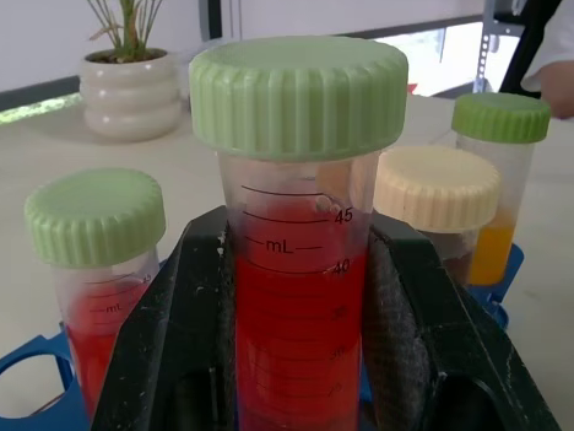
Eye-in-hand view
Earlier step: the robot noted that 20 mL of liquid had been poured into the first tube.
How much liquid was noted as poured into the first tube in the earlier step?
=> 20 mL
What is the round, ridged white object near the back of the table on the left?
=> It is a plant pot with a green plant growing in it.
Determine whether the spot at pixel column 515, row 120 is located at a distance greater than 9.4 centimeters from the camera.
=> Yep
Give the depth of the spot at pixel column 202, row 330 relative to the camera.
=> 6.1 centimeters
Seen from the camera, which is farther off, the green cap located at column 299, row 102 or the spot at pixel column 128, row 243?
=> The spot at pixel column 128, row 243
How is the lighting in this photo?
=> The scene is lit well enough to see clearly, with a brighter area in the background at the upper right.
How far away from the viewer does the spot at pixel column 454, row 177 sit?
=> 13.3 centimeters
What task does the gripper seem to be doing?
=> It seems to be gripping a capped tube of red liquid, perhaps to lift it from or place it in a rack.
